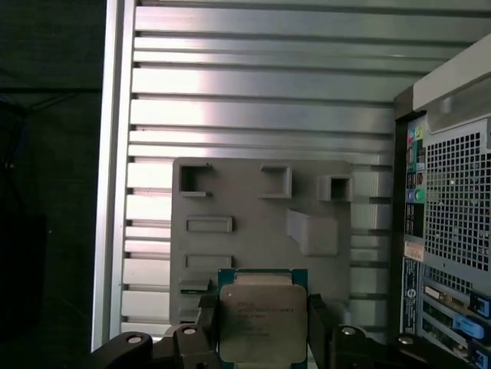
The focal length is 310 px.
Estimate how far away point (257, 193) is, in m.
0.371
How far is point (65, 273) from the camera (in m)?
1.215
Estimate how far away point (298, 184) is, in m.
0.371
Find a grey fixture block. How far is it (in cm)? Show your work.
Location: (314, 234)
Edge pixels: (312, 216), (312, 256)
Size in pixels = 256 - 216 = 40 px
Physical size ≈ 3.0 cm
Depth = focal length × physical size / size in pixels = 310 × 3.0 / 40 = 23.2 cm
